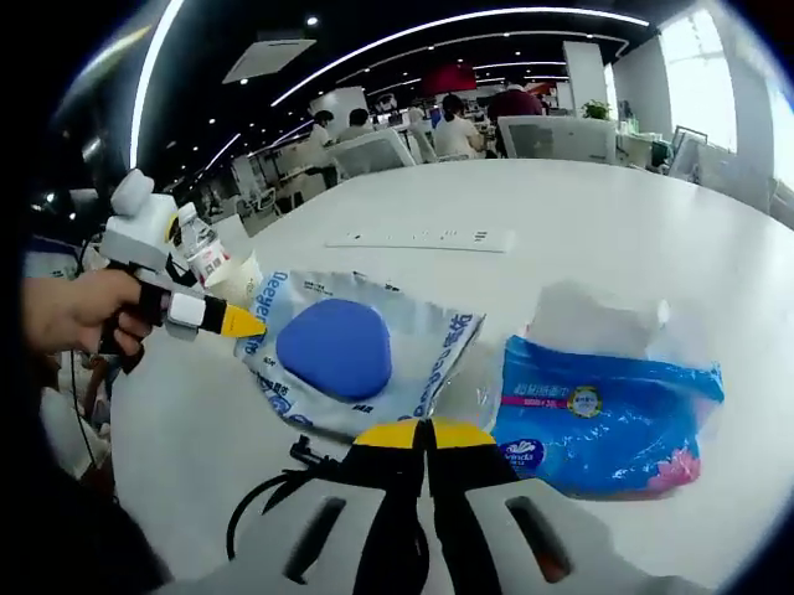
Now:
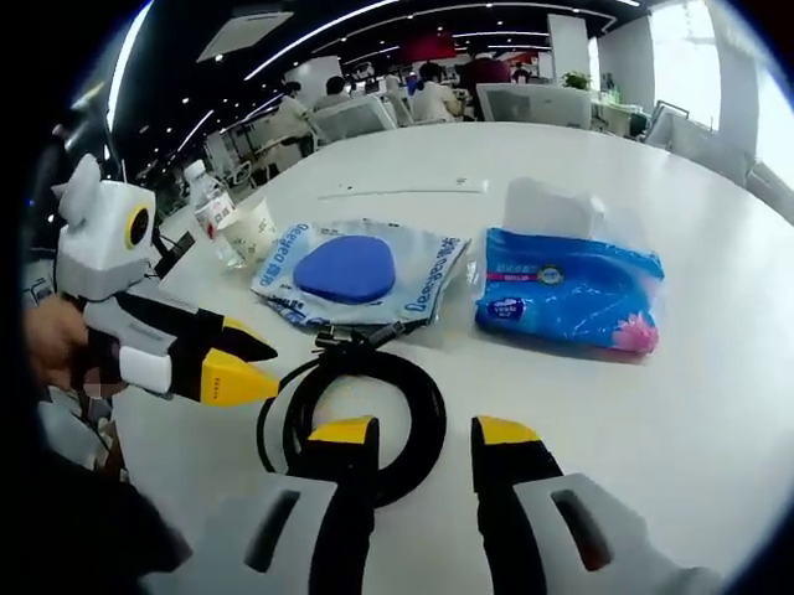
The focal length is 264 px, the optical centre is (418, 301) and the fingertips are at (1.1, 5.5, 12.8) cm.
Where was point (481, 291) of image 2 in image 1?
[492, 419]
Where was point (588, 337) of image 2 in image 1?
[619, 483]
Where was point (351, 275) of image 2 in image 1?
[338, 360]
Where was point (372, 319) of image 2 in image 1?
[359, 431]
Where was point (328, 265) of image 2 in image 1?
[312, 341]
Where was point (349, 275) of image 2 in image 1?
[335, 360]
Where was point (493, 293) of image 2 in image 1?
[506, 427]
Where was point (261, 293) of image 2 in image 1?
[246, 362]
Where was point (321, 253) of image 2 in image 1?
[306, 320]
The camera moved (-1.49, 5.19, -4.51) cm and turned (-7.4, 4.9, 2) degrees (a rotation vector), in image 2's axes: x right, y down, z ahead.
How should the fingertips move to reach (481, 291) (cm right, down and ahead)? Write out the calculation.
Match in image 1: (492, 419)
Lens distortion: too large to triangulate
Depth: about 17.9 cm
Right of the camera = (x - centre x) * depth / focal length = (481 - 418) * 17.9 / 264 = 4.3 cm
Down from the camera = (y - centre y) * depth / focal length = (291 - 301) * 17.9 / 264 = -0.7 cm
From the fingertips = (right, down, depth) - fingertips = (4.3, -0.7, 17.9) - (1.1, 5.5, 12.8) = (3.2, -6.2, 5.1) cm
Between the fingers? no
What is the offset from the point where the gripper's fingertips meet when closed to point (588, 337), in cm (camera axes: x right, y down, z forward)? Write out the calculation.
Match in image 1: (619, 483)
Lens distortion: too large to triangulate
Depth: about 14.1 cm
Right of the camera: about 10.8 cm
Down from the camera: about 2.3 cm
From the fingertips = (right, down, depth) - fingertips = (10.8, 2.3, 14.1) - (1.1, 5.5, 12.8) = (9.7, -3.2, 1.3) cm
Between the fingers? no
